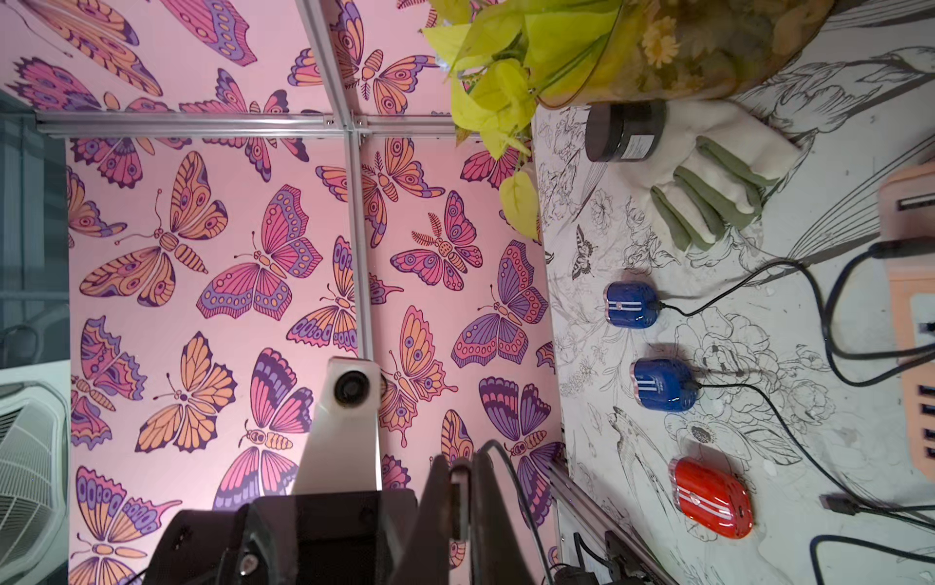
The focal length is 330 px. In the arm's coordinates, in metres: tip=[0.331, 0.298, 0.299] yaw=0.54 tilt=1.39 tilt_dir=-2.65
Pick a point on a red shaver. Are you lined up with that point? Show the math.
Red shaver: pixel (710, 499)
Where the gripper would land if lowered vertically: right of the image
Error right in the image ≈ -0.099 m
Error up in the image ≈ -0.212 m
Image right, in the arm's axes = (cos(yaw), sin(yaw)) = (cos(0.54), sin(0.54)) = (0.858, 0.514)
Image up, in the arm's axes = (-sin(yaw), cos(yaw)) = (-0.514, 0.858)
Move = error right · image right + error up · image up = -0.099 · (0.858, 0.514) + (-0.212) · (-0.514, 0.858) = (0.024, -0.233) m
Goal = tip + move = (0.331, 0.298) + (0.024, -0.233) = (0.355, 0.065) m
Length of the move = √(0.024² + (-0.233)²) = 0.234 m
Lined up (within 0.02 m)? 0.234 ≥ 0.02, so no
